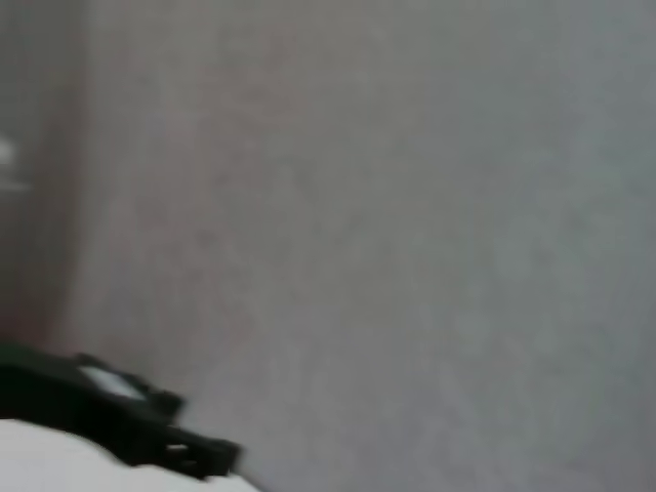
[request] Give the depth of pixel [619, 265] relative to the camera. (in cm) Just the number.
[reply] 51
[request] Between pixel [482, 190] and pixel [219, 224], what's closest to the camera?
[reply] pixel [482, 190]
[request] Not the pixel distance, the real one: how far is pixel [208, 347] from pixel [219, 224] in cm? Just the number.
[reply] 17
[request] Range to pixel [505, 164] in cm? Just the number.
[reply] 58
